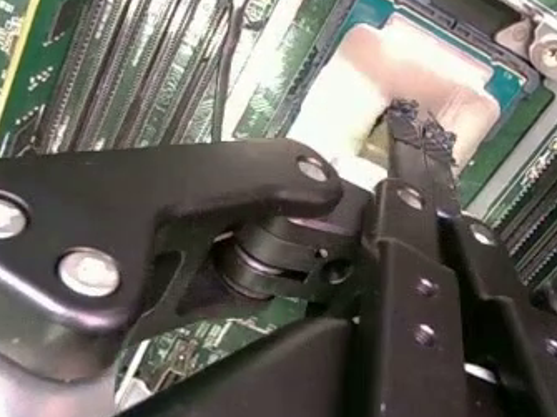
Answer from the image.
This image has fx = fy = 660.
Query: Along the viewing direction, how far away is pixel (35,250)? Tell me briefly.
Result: 2.8 in or so.
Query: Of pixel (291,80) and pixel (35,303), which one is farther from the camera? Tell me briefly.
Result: The farther one is pixel (291,80).
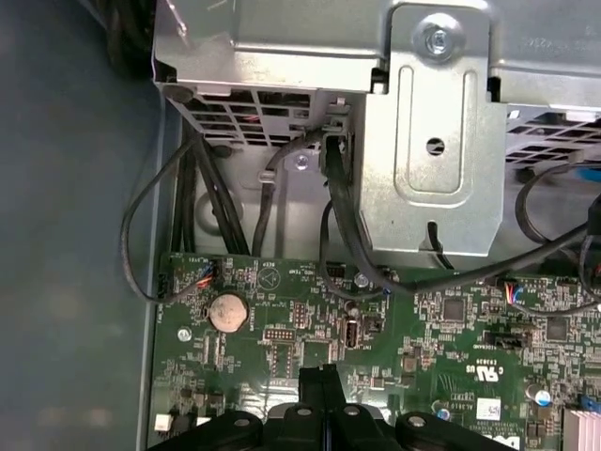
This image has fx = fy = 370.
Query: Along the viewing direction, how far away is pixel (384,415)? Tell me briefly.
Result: 7.9 in or so.
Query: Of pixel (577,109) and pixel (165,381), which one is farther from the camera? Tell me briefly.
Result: The farther one is pixel (165,381).
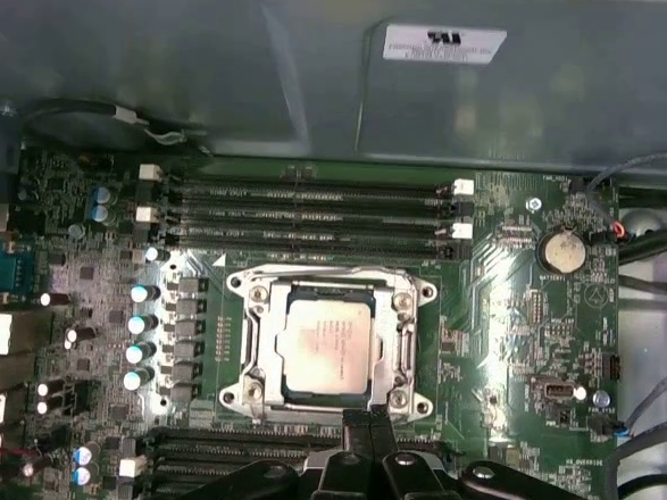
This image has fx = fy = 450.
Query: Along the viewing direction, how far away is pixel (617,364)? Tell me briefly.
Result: 8.4 in or so.
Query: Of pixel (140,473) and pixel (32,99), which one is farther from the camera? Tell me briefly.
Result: The farther one is pixel (140,473).
